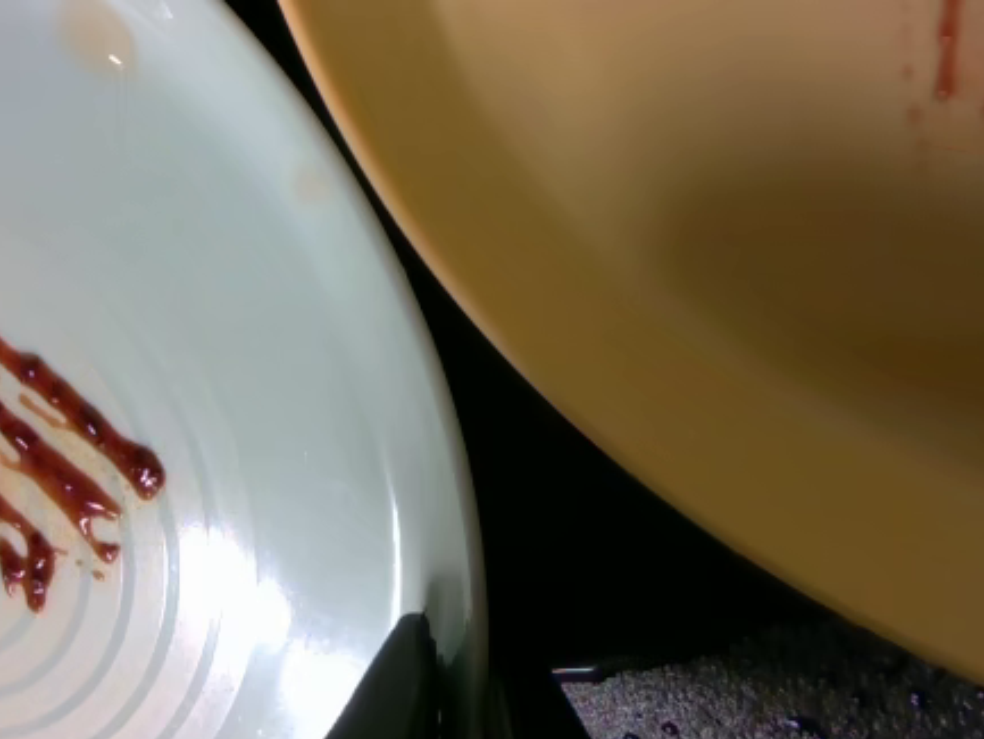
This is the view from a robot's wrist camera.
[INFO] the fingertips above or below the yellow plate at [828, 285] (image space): below
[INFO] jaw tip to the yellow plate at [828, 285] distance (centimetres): 6
